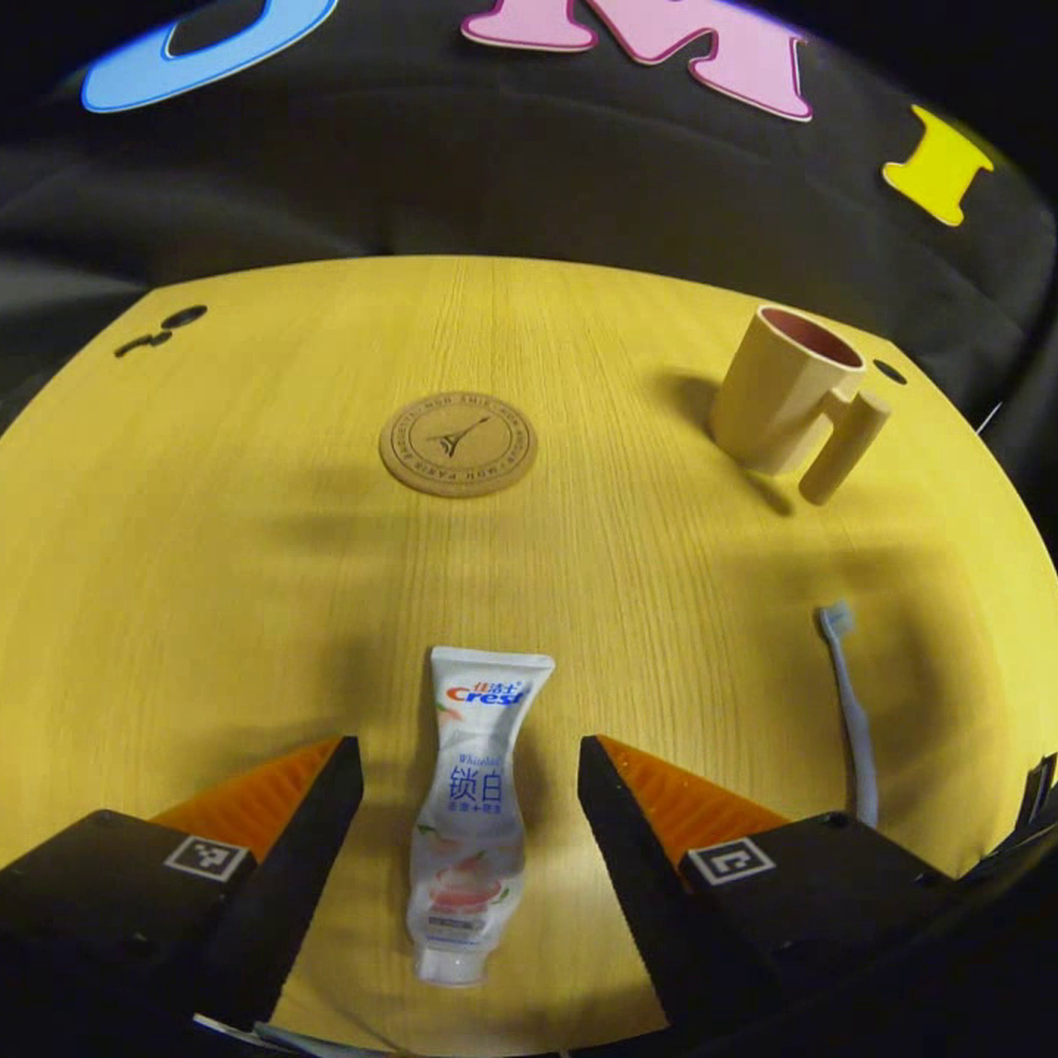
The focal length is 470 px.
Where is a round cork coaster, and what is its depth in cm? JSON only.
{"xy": [457, 443], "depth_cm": 26.6}
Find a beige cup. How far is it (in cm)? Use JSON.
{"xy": [788, 390], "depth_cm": 20.9}
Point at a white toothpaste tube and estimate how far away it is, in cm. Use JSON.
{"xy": [468, 811], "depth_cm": 13.2}
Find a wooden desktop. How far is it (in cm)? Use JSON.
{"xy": [153, 588], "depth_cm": 19.4}
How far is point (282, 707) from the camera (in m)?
0.17
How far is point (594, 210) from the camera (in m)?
0.37
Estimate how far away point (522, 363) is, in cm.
32.5
